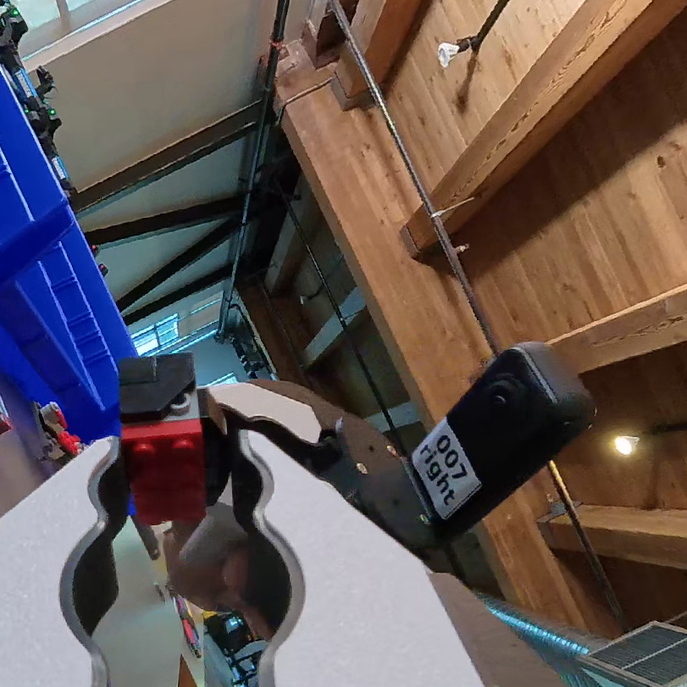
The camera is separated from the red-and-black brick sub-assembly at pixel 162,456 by 0.13m.
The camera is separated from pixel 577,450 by 4.98m.
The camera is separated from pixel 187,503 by 0.14m.
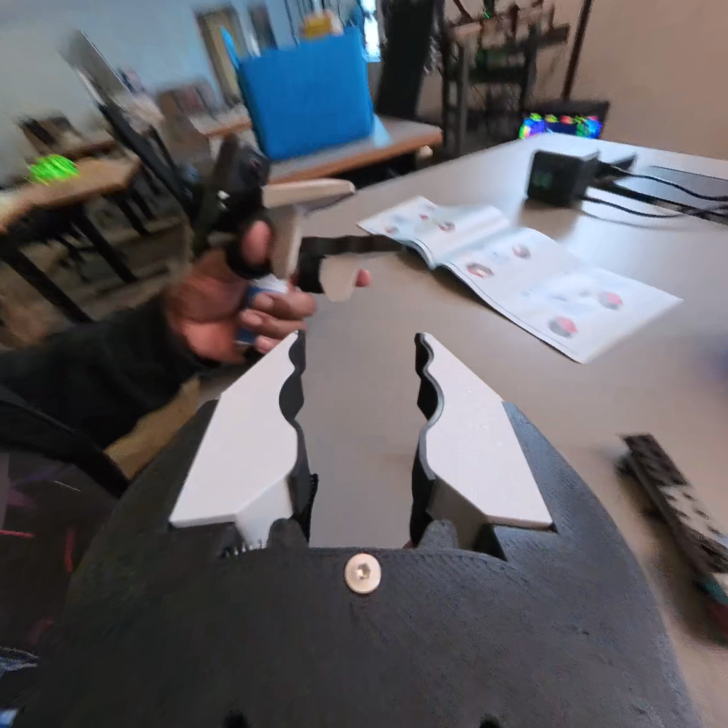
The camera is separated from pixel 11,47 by 3.67m.
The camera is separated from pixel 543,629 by 0.05m.
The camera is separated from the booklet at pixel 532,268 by 0.33m.
